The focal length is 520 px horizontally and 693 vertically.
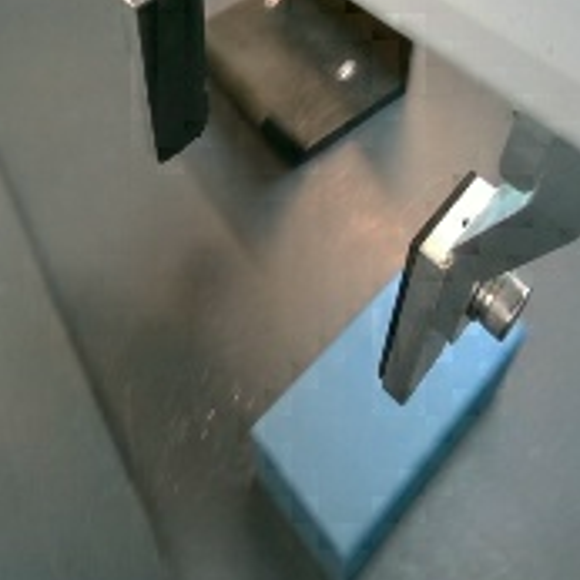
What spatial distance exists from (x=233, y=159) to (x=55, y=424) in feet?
0.51

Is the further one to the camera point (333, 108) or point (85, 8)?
point (85, 8)

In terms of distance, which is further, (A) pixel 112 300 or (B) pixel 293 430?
(A) pixel 112 300

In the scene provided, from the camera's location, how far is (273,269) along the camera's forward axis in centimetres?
26.4

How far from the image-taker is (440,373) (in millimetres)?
199

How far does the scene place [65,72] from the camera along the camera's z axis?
345 mm

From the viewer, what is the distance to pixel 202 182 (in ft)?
0.96

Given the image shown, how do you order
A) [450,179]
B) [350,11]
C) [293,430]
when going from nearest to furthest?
[293,430], [450,179], [350,11]

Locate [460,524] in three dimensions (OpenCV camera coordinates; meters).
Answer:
(0.066, 0.069, 0.203)

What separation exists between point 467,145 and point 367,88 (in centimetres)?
6.3

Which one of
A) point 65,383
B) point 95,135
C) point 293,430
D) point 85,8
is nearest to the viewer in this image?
point 293,430

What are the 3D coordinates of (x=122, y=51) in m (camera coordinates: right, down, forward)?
(-0.114, -0.121, 0.354)

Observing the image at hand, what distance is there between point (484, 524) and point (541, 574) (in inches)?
0.90

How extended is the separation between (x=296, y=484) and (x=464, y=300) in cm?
8.8

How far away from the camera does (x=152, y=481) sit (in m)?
0.21

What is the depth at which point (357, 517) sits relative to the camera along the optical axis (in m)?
0.17

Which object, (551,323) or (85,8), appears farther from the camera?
(85,8)

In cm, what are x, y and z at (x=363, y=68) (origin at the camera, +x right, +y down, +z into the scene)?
(4.4, -10.0, 32.6)

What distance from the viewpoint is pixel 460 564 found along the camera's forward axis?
0.643 ft

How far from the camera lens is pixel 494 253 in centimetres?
10.2

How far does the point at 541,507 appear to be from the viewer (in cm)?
20.6

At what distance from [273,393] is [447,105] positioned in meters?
0.18

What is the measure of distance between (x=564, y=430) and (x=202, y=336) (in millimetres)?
160
